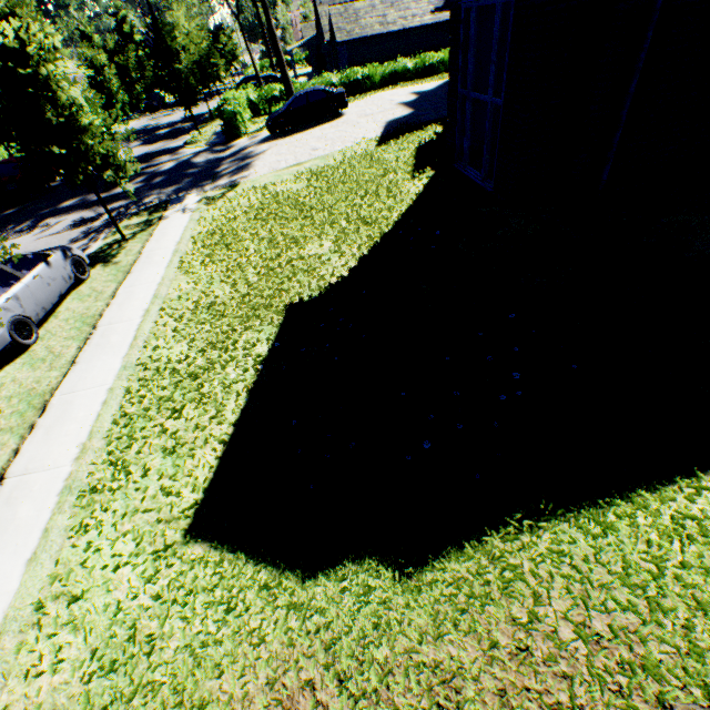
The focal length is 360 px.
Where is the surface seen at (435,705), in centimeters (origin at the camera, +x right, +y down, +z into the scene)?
(65, 284, 288)

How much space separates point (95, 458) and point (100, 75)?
45.6 m

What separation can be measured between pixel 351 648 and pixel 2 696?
3752 mm

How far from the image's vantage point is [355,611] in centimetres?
347

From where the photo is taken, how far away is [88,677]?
372 cm

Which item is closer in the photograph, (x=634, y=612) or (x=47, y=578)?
(x=634, y=612)

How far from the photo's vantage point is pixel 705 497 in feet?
11.4

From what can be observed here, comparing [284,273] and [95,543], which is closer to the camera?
[95,543]

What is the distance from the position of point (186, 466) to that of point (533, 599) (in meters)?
4.73

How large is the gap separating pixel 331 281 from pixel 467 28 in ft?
23.2

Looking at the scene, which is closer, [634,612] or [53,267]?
[634,612]

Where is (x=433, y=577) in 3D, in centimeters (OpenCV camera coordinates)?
(74, 211, 336)

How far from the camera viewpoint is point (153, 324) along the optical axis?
333 inches

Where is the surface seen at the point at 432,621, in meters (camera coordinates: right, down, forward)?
(0.70, 2.42, 3.22)

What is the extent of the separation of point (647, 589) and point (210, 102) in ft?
178

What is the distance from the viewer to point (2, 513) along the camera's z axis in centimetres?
520

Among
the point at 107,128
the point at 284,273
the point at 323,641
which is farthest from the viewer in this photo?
the point at 107,128

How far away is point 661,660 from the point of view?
2.74 m

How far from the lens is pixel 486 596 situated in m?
3.22

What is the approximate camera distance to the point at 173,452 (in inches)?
221

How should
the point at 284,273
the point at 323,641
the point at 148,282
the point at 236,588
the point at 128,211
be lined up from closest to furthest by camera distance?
the point at 323,641, the point at 236,588, the point at 284,273, the point at 148,282, the point at 128,211

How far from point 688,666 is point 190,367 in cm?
748

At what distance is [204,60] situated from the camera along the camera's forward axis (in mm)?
27797
